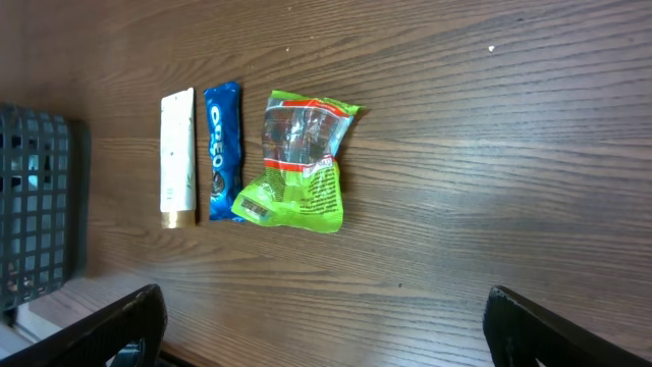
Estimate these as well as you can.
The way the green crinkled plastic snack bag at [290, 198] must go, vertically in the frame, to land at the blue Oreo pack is up.
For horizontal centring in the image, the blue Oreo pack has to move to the right.
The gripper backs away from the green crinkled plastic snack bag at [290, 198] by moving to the right.
